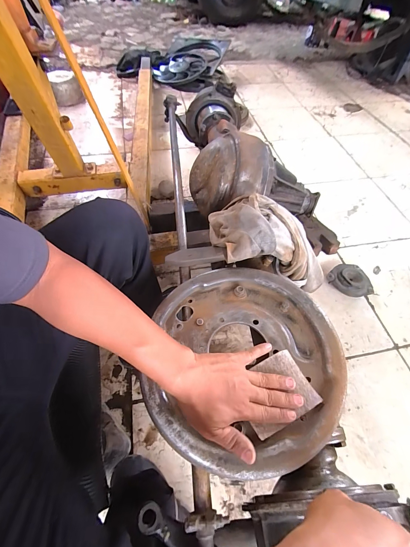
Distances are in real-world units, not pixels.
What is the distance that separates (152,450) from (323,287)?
0.702 metres

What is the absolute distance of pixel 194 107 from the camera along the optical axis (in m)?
0.827

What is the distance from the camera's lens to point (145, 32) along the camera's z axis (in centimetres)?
187.0

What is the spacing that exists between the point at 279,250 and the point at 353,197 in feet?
2.827

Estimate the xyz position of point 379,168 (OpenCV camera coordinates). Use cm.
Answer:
(82.8, -49.8, 118.0)

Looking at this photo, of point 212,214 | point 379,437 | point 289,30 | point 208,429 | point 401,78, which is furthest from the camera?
point 289,30

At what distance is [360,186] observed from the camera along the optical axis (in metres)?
1.131

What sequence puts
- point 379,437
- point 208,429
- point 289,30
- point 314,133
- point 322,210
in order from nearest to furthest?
point 208,429 < point 379,437 < point 322,210 < point 314,133 < point 289,30

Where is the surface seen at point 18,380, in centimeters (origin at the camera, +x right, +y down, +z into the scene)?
(-23.8, 13.6, 31.8)

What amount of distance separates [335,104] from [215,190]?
1.407 metres

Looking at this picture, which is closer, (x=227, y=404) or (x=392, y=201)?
(x=227, y=404)

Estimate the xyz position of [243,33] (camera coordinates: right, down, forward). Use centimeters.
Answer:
(31.7, -196.9, 204.6)

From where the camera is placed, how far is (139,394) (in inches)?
26.48

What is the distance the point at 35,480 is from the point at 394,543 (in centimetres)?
34.1

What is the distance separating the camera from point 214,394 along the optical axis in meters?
0.301

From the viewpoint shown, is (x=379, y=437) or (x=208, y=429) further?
(x=379, y=437)

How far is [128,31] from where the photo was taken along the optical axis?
1940 millimetres

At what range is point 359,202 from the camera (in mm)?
1065

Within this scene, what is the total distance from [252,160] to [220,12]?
222.9cm

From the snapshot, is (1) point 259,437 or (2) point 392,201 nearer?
(1) point 259,437

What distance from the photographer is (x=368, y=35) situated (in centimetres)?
170.1

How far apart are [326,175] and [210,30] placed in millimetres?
1810

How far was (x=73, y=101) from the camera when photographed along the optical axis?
136.6 cm
